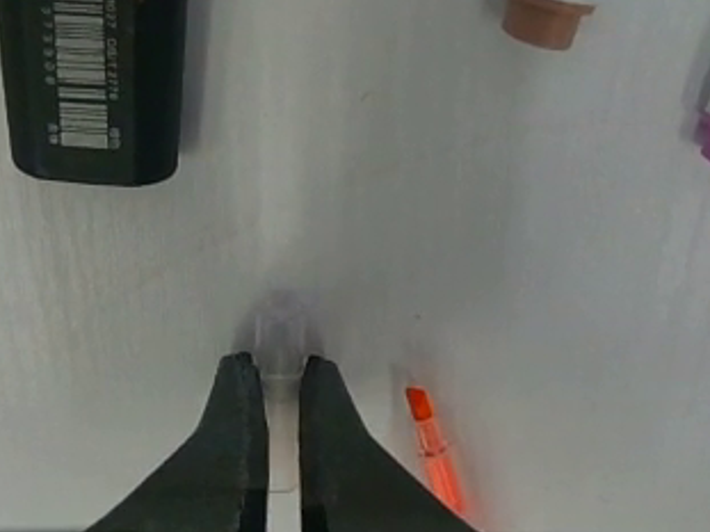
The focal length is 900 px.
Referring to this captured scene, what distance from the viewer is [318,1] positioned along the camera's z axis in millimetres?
124

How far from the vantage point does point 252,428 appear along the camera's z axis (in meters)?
0.110

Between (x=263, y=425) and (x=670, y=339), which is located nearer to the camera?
(x=263, y=425)

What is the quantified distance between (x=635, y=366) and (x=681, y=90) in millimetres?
46

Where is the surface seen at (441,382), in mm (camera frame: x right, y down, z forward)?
(14, 19, 151)

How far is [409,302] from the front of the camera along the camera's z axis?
5.70 inches

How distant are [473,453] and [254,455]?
0.214 feet

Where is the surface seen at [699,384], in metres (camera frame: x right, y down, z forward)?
(0.057, 0.020, 0.153)

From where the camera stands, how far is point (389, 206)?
0.452 feet

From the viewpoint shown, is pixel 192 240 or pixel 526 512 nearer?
pixel 192 240

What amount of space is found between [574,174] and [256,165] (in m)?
0.048

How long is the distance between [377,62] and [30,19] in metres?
0.048

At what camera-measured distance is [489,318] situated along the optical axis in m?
0.146

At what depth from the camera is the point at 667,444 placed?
0.517 feet

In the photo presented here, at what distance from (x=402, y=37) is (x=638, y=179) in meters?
0.042

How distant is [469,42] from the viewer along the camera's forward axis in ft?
0.418

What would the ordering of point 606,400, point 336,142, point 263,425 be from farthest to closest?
point 606,400 → point 336,142 → point 263,425

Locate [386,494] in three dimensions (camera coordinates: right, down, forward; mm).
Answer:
(3, 23, 89)

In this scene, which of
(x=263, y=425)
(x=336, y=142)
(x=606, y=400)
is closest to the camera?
(x=263, y=425)

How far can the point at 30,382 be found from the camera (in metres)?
0.150

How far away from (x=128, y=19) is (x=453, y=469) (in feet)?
0.300

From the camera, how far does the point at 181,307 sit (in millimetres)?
144
